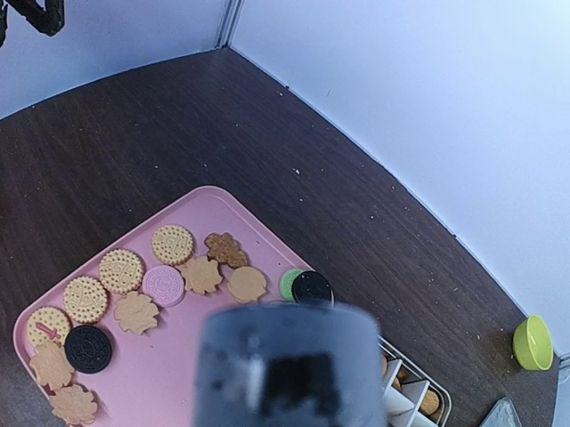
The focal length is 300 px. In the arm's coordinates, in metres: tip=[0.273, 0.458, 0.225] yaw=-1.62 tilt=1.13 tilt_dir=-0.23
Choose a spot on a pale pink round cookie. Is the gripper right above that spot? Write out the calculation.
Pale pink round cookie: pixel (163, 282)
Where the gripper would land: (218, 398)
Error right in the picture ≈ -0.068 m
Error up in the picture ≈ 0.108 m
Picture right, in the arm's axes = (cos(yaw), sin(yaw)) = (cos(-1.62), sin(-1.62)) = (-0.049, -0.999)
Picture up, in the arm's axes = (-sin(yaw), cos(yaw)) = (0.999, -0.049)
Move = error right × picture right + error up × picture up = -0.068 × (-0.049, -0.999) + 0.108 × (0.999, -0.049) = (0.111, 0.063) m
Goal = tip + move = (0.273, 0.458) + (0.111, 0.063) = (0.384, 0.521) m
Distance to move = √(0.111² + 0.063²) = 0.128 m
Lined up (within 0.02 m)? 0.128 ≥ 0.02, so no
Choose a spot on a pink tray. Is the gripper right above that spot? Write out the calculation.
Pink tray: pixel (145, 389)
Where the gripper would land: (218, 398)
Error right in the picture ≈ -0.069 m
Error up in the picture ≈ -0.001 m
Picture right, in the arm's axes = (cos(yaw), sin(yaw)) = (cos(-1.62), sin(-1.62)) = (-0.049, -0.999)
Picture up, in the arm's axes = (-sin(yaw), cos(yaw)) = (0.999, -0.049)
Move = error right × picture right + error up × picture up = -0.069 × (-0.049, -0.999) + (-0.001) × (0.999, -0.049) = (0.002, 0.069) m
Goal = tip + move = (0.273, 0.458) + (0.002, 0.069) = (0.275, 0.527) m
Distance to move = √(0.002² + 0.069²) = 0.069 m
Lined up (within 0.02 m)? 0.069 ≥ 0.02, so no
